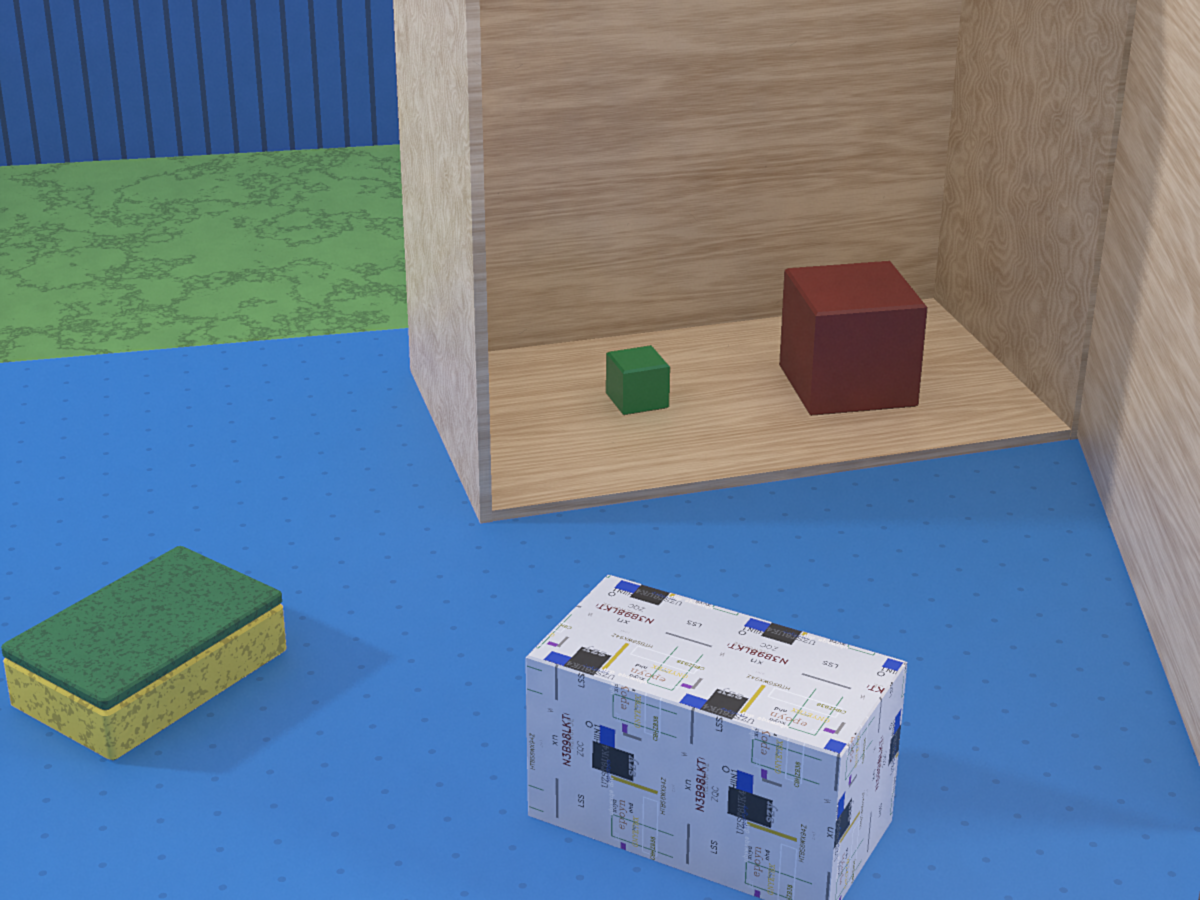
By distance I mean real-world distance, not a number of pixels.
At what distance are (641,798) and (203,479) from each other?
14.19 inches

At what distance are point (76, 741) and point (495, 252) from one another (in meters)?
0.396

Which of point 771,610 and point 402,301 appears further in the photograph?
point 402,301

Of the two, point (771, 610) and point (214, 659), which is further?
point (771, 610)

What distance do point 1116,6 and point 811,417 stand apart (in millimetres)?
259

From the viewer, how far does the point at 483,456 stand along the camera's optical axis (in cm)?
94.3

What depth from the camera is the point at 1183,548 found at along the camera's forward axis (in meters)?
0.823

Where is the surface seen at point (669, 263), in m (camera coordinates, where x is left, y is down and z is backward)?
(-0.040, -0.106, -1.120)

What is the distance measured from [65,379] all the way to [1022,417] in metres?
0.524

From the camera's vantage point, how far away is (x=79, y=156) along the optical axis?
372.9 cm

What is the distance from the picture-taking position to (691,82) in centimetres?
107.2

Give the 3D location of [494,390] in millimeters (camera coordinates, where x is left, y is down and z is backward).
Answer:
(57, -32, -1072)

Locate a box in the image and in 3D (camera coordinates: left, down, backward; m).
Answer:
(713, 741), at (-0.041, 0.104, -0.703)

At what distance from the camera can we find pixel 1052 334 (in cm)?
104.3

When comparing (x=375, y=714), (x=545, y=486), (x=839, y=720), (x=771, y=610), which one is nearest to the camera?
(x=839, y=720)

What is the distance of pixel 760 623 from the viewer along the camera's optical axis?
0.749 m

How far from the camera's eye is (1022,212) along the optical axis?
105.7 centimetres

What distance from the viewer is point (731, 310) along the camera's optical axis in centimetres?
114.6
